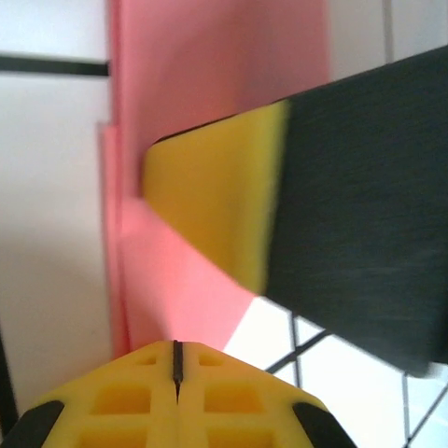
how far sideways is the paper at pixel <203, 64> from the tool tip Answer: right 0.3 in
In the robot's wrist image, does the tool tip move up or down to aim at the paper at pixel <203, 64>? Answer: up
